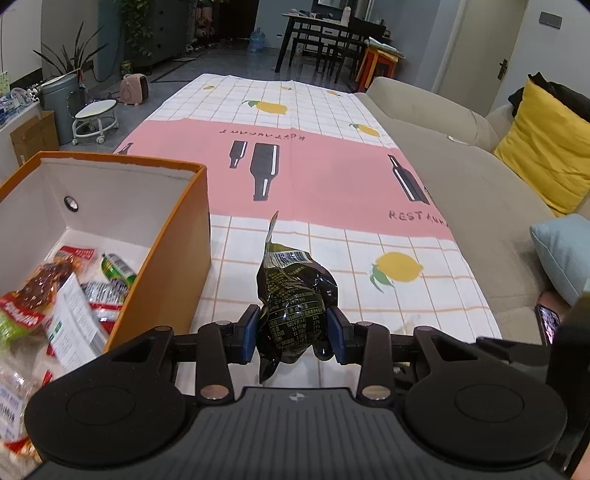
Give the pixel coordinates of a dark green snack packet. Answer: (291, 291)
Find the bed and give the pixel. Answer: no bed visible
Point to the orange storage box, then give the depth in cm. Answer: (173, 236), 15.4 centimetres
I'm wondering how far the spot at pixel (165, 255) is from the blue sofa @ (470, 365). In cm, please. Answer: no blue sofa visible
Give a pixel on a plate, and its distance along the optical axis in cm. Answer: not in view
